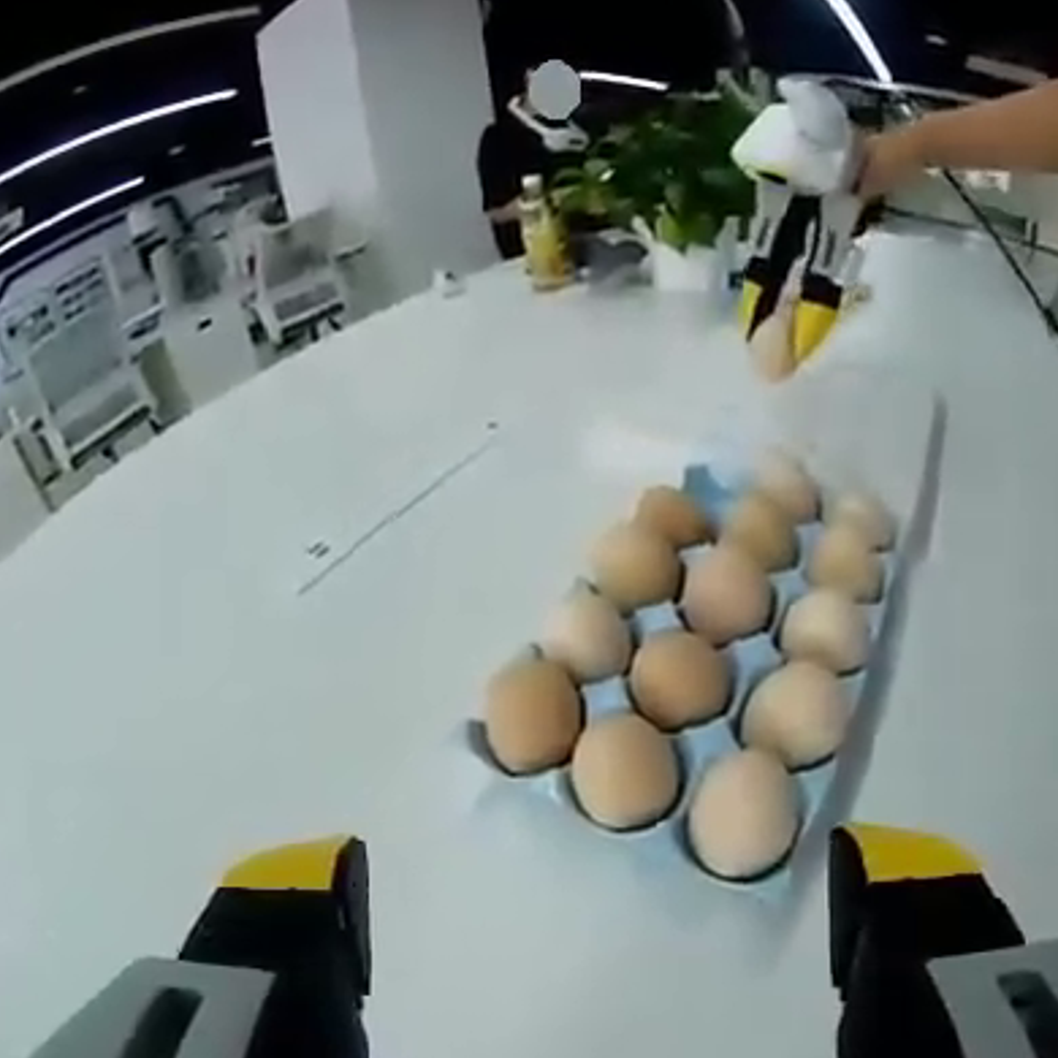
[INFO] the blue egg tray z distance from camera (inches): 8
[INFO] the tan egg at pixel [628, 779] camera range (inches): 8
